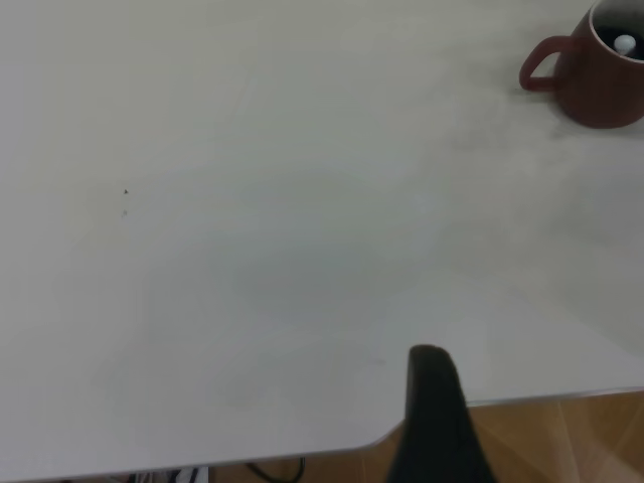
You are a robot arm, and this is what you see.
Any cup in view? Yep
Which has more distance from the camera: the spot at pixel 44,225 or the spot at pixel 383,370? The spot at pixel 44,225
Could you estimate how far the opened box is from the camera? The camera can't see the opened box from here.
